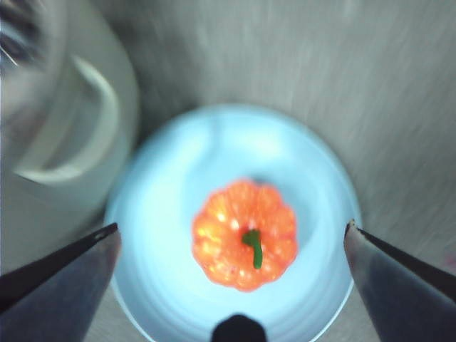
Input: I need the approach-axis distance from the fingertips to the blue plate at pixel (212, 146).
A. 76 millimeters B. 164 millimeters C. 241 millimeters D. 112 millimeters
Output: B. 164 millimeters
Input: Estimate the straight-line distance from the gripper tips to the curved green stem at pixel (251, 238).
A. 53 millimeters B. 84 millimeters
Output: B. 84 millimeters
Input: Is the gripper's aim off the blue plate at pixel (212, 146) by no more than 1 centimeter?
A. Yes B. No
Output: B. No
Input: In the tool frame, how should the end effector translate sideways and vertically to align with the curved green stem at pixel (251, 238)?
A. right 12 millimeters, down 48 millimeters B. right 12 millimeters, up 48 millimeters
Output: A. right 12 millimeters, down 48 millimeters
